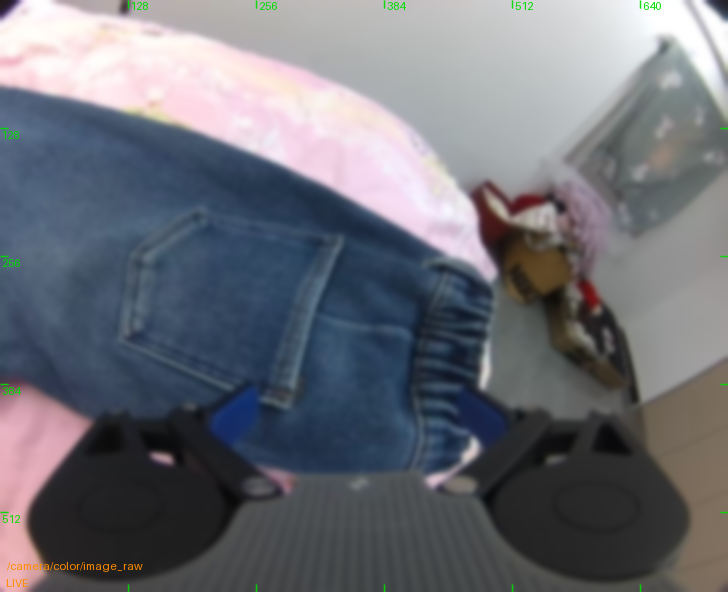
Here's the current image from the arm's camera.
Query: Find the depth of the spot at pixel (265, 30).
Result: The distance between the lens and the spot at pixel (265, 30) is 117.7 centimetres.
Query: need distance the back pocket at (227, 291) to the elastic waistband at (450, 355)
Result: distance from the back pocket at (227, 291) to the elastic waistband at (450, 355) is roughly 15.6 centimetres
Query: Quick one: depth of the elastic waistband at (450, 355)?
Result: The camera depth at the elastic waistband at (450, 355) is 20.8 centimetres.
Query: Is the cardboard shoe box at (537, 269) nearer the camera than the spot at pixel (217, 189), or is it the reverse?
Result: Depth-wise, of the cardboard shoe box at (537, 269) and the spot at pixel (217, 189), the nearer is the spot at pixel (217, 189).
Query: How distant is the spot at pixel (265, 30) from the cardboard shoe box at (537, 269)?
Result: The direct distance between the cardboard shoe box at (537, 269) and the spot at pixel (265, 30) works out to 176.6 centimetres.
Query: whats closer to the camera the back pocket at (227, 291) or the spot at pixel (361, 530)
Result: Of the back pocket at (227, 291) and the spot at pixel (361, 530), the lower depth value goes to the spot at pixel (361, 530).
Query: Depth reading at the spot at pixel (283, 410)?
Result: The spot at pixel (283, 410) lies at roughly 17.6 centimetres from the camera.
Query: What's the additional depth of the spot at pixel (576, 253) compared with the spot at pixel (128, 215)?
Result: Measured from the camera, the spot at pixel (576, 253) sits behind the spot at pixel (128, 215) by 111.6 centimetres.
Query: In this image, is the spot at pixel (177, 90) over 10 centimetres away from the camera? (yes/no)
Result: yes
